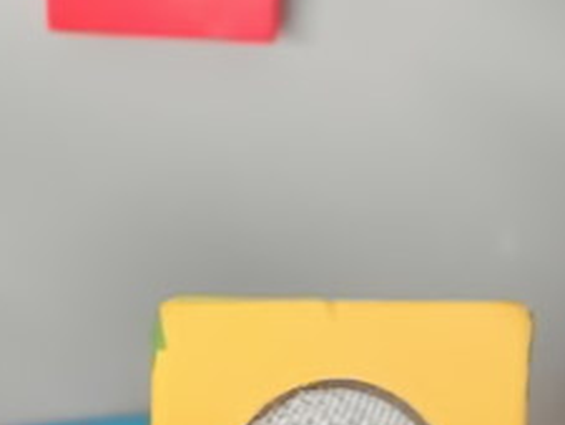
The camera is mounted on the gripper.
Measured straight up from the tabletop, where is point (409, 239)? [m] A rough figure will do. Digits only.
0.00

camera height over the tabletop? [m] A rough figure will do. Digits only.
0.20

